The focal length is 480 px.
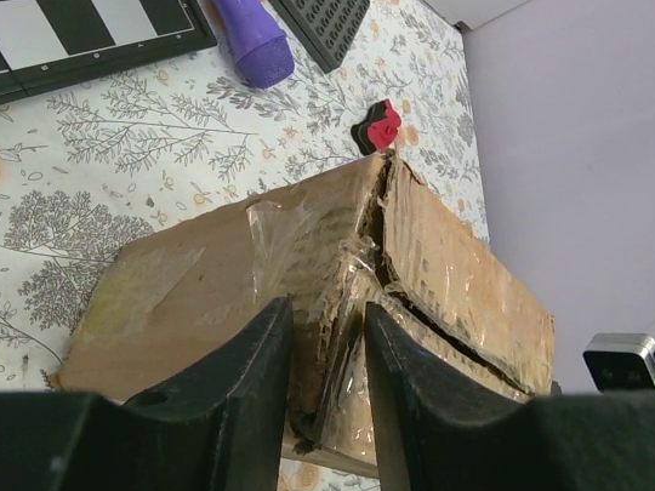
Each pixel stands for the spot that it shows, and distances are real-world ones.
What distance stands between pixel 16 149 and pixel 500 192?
2.333ft

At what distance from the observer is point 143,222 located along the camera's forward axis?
0.331m

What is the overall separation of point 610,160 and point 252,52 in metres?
0.572

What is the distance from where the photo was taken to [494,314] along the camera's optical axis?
210 mm

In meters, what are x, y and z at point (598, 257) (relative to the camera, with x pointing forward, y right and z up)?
(0.702, 0.406, -0.018)

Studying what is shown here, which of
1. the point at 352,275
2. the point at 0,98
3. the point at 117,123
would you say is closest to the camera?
the point at 352,275

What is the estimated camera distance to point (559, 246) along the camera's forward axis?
739 millimetres

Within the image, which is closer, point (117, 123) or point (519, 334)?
point (519, 334)

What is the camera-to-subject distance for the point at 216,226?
21.7 centimetres

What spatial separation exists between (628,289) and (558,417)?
0.767 metres

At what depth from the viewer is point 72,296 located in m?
0.289

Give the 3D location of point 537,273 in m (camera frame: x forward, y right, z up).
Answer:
(0.757, 0.339, -0.045)

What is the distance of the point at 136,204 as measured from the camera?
0.329 m

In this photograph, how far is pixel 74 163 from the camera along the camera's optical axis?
0.303m

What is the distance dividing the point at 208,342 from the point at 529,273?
2.301 feet

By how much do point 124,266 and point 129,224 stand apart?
0.052 meters

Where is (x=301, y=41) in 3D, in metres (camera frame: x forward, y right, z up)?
(0.487, -0.026, 0.207)

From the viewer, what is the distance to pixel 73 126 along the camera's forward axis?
0.306 m

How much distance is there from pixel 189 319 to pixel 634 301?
2.262ft

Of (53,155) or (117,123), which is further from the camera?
(117,123)

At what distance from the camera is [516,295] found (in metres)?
0.239

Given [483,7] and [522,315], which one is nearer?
[522,315]

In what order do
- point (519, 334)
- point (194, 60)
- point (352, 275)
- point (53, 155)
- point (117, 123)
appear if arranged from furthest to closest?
1. point (194, 60)
2. point (117, 123)
3. point (53, 155)
4. point (519, 334)
5. point (352, 275)
